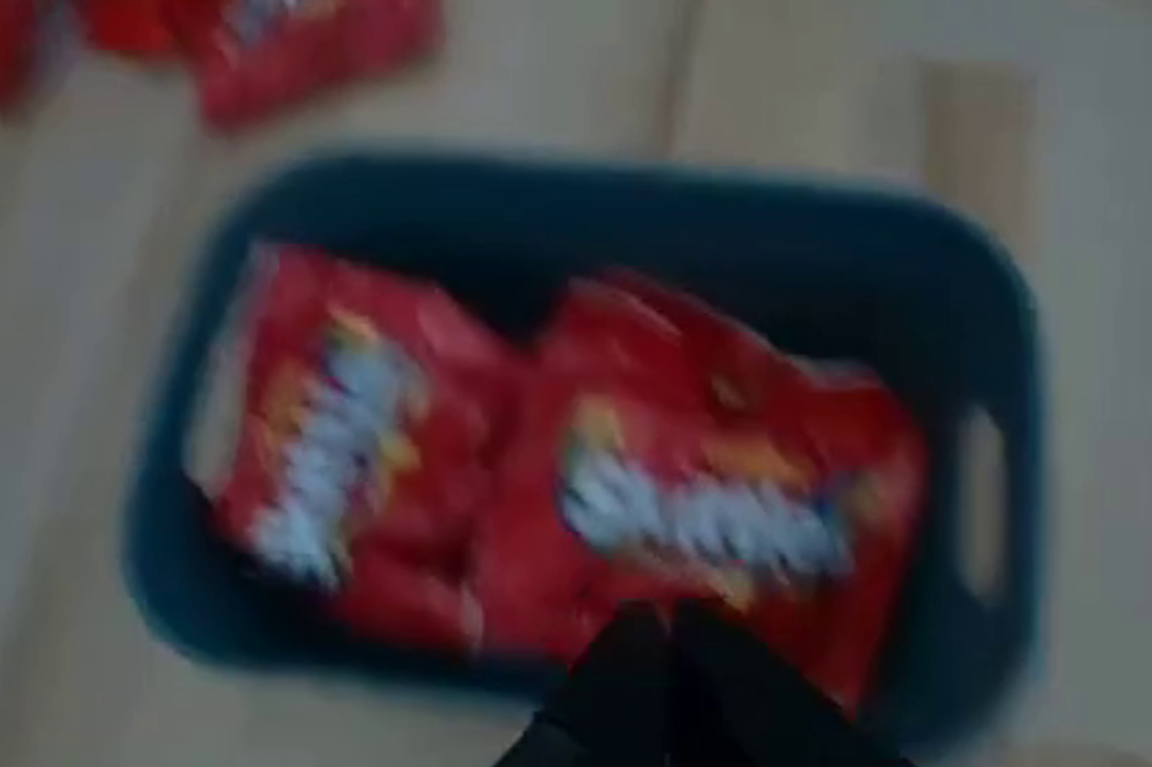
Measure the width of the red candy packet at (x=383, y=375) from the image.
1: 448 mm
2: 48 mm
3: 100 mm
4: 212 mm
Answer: 2
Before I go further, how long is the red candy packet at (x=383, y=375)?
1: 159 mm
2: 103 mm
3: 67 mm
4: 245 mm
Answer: 3
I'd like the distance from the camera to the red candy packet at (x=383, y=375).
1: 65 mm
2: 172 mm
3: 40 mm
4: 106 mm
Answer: 2
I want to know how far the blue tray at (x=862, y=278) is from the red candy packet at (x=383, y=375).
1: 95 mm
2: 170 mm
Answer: 1
